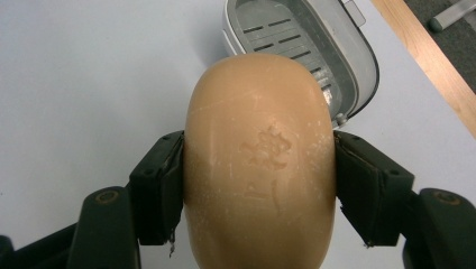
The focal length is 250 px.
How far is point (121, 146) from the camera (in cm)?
19.4
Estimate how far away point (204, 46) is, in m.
0.219
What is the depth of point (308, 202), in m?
0.077
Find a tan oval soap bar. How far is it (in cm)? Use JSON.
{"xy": [259, 159], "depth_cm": 7.6}
